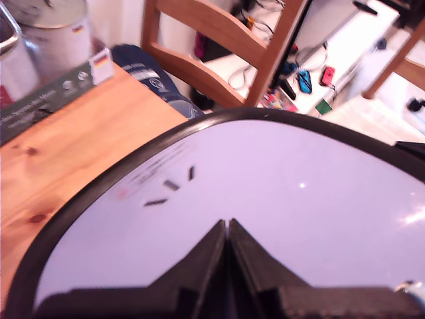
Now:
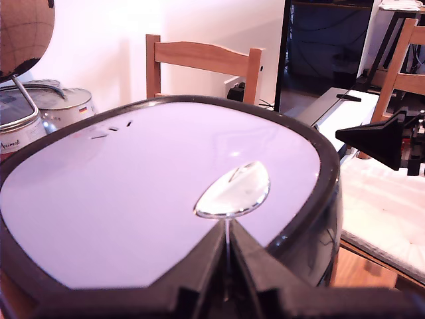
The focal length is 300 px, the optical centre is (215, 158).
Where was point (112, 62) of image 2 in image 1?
out of view
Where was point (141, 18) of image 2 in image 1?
out of view
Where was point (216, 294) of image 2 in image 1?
on the gripper
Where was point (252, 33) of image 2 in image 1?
out of view
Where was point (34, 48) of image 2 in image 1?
out of view
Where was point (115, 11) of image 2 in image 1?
out of view
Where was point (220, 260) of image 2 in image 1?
on the gripper
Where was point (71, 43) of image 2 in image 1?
out of view
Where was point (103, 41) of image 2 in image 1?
out of view
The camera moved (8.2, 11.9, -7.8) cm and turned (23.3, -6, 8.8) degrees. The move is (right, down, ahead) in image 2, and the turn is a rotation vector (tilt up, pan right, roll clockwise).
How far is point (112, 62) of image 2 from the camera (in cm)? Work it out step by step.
In image 1: out of view, so can't triangulate
Depth by eye ~ 82.1 cm
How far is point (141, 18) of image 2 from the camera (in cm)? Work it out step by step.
In image 1: out of view, so can't triangulate
Depth by eye ~ 85.0 cm
